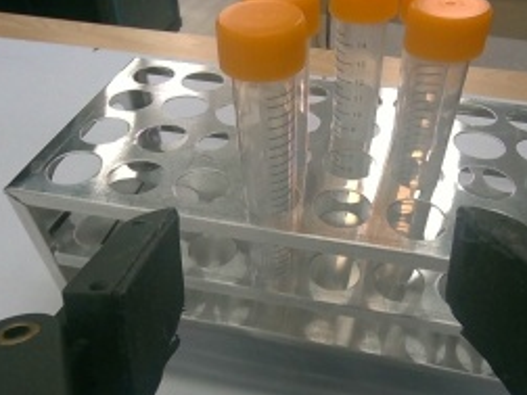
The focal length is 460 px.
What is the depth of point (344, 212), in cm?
14.4
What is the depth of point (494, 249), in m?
0.085
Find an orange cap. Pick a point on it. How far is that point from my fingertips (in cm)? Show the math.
Where the fingertips would meet: pixel (320, 270), depth ≈ 11.2 cm
Orange cap: pixel (260, 26), depth ≈ 10.0 cm
Forward = object depth - fingertip depth = 10.0 - 11.2 = -1.2 cm
Right of the fingertips ≈ -1.4 cm
Down from the fingertips ≈ -5.5 cm
Total distance = √(forward² + right² + down²) = √((-1.2)² + (-1.4)² + (-5.5)²) = 5.8 cm
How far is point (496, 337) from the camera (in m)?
0.084
